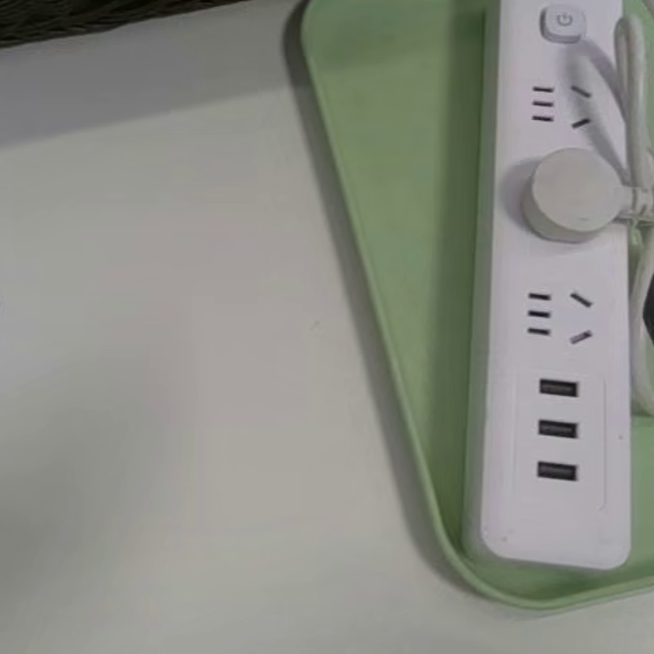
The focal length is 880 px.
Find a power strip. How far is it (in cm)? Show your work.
Pixel: (546, 475)
Edges: (476, 261), (626, 264)
Size in the image = √((626 − 476)² + (264 − 261)²) = 150 px
Real size ≈ 5.1 cm
Distance from the camera = focal length × real size / size in the image = 880 × 5.1 / 150 = 29.9 cm
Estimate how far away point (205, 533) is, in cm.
31.4
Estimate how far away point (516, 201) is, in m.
0.32
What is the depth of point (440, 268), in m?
0.34
